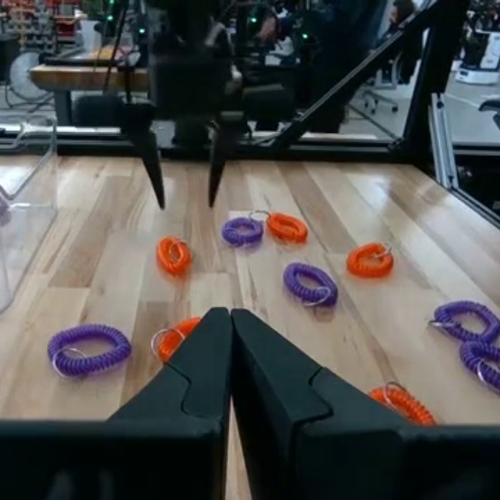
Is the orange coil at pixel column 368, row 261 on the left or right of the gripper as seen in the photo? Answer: right
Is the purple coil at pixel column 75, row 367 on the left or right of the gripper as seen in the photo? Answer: left
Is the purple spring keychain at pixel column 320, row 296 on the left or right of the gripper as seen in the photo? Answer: right
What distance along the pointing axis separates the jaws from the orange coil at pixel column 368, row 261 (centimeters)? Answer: 30.6
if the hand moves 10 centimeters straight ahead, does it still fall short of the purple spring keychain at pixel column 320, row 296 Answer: Yes.
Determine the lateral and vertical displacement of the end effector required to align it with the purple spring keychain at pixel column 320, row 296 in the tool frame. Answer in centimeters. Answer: right: 9.2, down: 10.4
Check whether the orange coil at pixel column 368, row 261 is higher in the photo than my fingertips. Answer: Yes.
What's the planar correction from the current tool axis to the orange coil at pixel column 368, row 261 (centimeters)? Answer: right: 15.5, down: 9.7
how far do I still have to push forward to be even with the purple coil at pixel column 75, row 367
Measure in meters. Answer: 0.154
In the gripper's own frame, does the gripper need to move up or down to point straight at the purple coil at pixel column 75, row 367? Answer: down
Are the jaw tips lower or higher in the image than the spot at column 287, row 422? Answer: Higher.
